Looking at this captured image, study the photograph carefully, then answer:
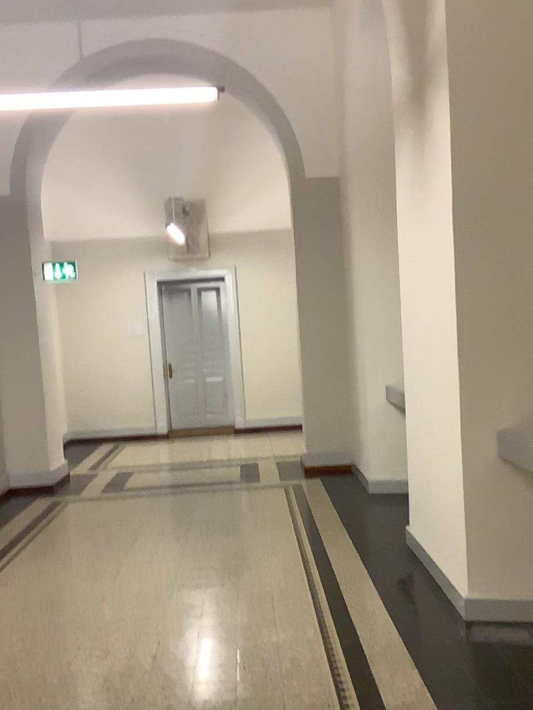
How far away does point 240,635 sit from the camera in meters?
4.32

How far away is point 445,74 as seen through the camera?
454 cm

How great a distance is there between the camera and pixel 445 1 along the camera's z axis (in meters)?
4.52

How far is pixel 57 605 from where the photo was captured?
473 cm

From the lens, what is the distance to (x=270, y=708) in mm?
3559

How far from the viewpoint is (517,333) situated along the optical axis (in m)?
4.42

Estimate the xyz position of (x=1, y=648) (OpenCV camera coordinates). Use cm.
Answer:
(-125, 139, 425)

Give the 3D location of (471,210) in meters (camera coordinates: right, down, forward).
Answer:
(1.00, -0.71, 4.47)

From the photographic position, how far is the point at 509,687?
3578 millimetres

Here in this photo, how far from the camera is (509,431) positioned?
176 inches

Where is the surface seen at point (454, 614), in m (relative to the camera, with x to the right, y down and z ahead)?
(0.92, 1.28, 4.40)

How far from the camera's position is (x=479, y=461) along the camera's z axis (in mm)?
4518
